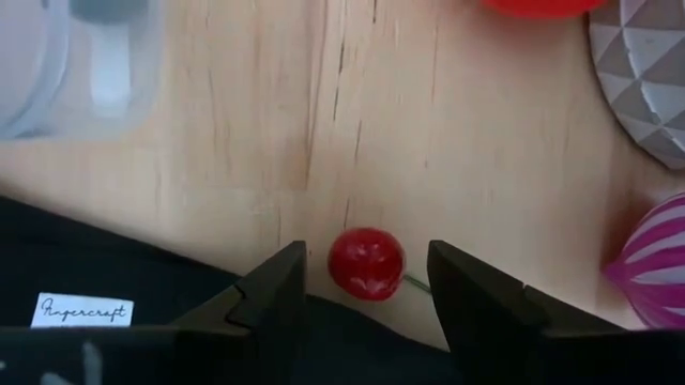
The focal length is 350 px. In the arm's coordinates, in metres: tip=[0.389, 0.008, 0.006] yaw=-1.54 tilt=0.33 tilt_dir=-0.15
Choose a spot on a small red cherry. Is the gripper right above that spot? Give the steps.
Small red cherry: pixel (365, 263)
Spot straight below the gripper: (373, 256)
Error right in the picture: about -0.003 m
Error up in the picture: about -0.002 m
Picture right, in the arm's axes = (cos(yaw), sin(yaw)) = (cos(-1.54), sin(-1.54)) = (0.031, -1.000)
Picture up, in the arm's axes = (-sin(yaw), cos(yaw)) = (1.000, 0.031)
Move = error right * picture right + error up * picture up = -0.003 * (0.031, -1.000) + (-0.002) * (1.000, 0.031) = (-0.002, 0.003) m
Goal = tip + move = (0.389, 0.008) + (-0.002, 0.003) = (0.387, 0.011) m
Length of the move = sqrt((-0.002)^2 + 0.003^2) = 0.004 m
Lined up (within 0.02 m)? 0.004 < 0.02, so yes
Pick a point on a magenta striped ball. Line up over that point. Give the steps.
Magenta striped ball: pixel (653, 257)
Spot straight below the gripper: (373, 256)
Error right in the picture: about 0.084 m
Error up in the picture: about 0.001 m
Picture right, in the arm's axes = (cos(yaw), sin(yaw)) = (cos(-1.54), sin(-1.54)) = (0.031, -1.000)
Picture up, in the arm's axes = (-sin(yaw), cos(yaw)) = (1.000, 0.031)
Move = error right * picture right + error up * picture up = 0.084 * (0.031, -1.000) + 0.001 * (1.000, 0.031) = (0.004, -0.084) m
Goal = tip + move = (0.389, 0.008) + (0.004, -0.084) = (0.393, -0.076) m
Length of the move = sqrt(0.004^2 + (-0.084)^2) = 0.084 m
Lined up to begin with (within 0.02 m)? 0.084 >= 0.02, so no
